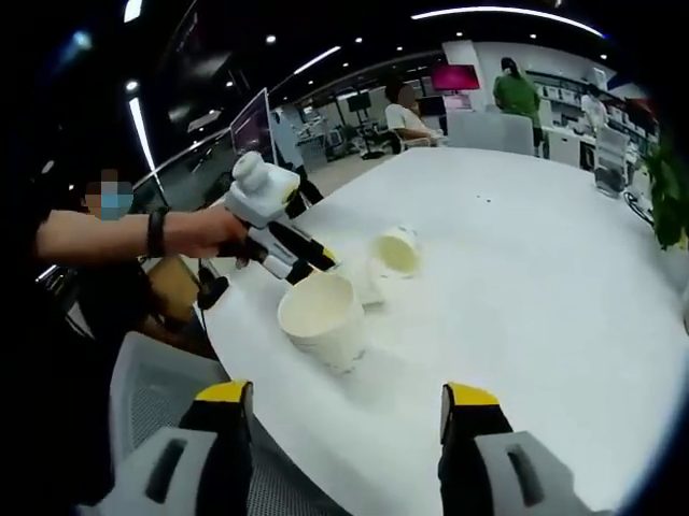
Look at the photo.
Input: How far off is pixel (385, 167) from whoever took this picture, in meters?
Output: Approximately 0.842 m.
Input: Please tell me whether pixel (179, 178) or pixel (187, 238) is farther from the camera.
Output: That's pixel (179, 178).
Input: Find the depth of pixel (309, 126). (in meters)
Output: About 4.316 m.
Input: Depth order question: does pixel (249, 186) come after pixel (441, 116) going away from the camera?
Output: no
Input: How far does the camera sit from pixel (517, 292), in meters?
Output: The depth is 0.245 m.
